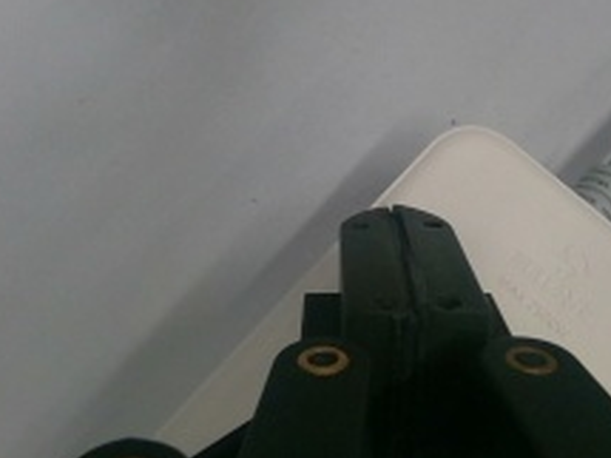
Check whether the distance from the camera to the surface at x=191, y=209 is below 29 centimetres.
yes

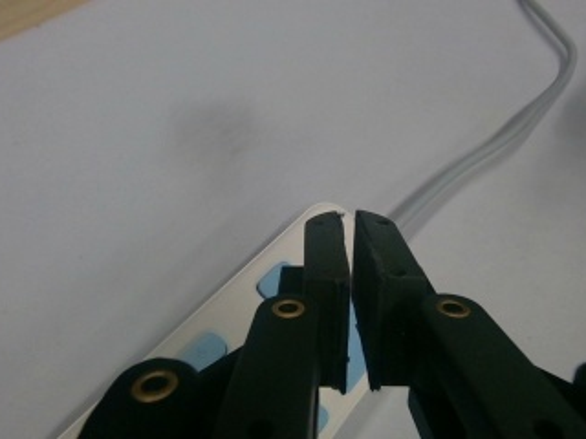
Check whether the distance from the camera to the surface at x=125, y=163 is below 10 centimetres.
no

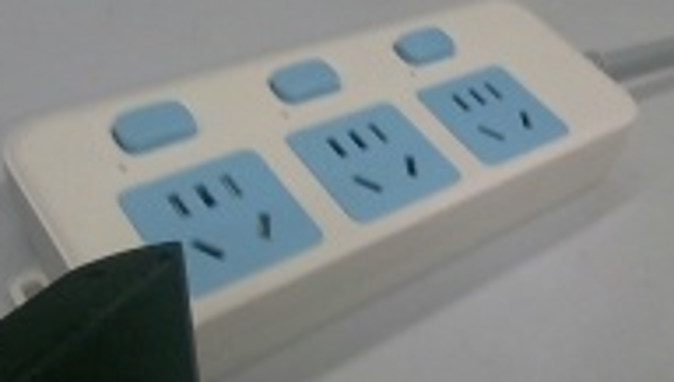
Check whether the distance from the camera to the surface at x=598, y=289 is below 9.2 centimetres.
no

